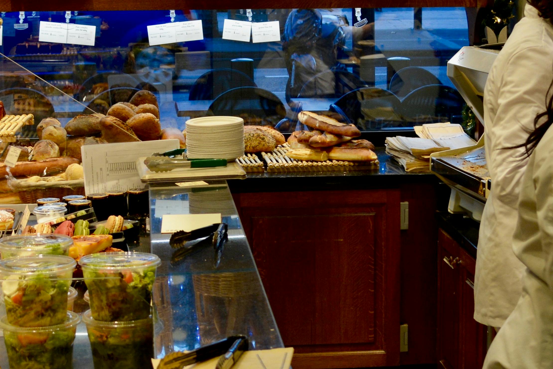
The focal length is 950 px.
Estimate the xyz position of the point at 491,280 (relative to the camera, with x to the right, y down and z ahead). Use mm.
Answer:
(682, 305, 3082)

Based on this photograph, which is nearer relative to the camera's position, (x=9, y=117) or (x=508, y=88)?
(x=508, y=88)

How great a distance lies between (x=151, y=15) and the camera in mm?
5304

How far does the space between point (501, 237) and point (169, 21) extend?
2847 millimetres

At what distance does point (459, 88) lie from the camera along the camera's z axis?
165 inches

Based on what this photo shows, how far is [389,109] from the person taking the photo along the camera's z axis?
5530 mm

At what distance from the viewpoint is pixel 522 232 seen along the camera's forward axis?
2241mm

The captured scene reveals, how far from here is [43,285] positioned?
85.4 inches

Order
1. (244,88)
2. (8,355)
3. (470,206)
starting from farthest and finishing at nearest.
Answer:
1. (244,88)
2. (470,206)
3. (8,355)

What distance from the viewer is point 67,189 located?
11.7 ft

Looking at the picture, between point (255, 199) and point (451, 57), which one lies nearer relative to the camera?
point (255, 199)

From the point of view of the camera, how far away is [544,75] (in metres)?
2.84

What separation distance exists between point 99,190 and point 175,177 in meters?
0.40

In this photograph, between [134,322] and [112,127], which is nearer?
[134,322]

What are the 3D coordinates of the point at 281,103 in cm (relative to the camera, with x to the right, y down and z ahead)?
(3, -46, 543)

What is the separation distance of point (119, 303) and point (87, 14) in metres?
3.33

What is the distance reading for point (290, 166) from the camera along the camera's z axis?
4.57 m

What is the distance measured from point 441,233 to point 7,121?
2.03 metres

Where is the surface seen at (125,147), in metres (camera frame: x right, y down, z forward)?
(-0.61, -0.15, 3.81)

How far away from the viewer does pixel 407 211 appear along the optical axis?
180 inches

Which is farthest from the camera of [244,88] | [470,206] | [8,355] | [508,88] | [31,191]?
[244,88]

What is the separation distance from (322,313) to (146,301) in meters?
2.42

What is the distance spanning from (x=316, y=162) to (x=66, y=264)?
98.1 inches
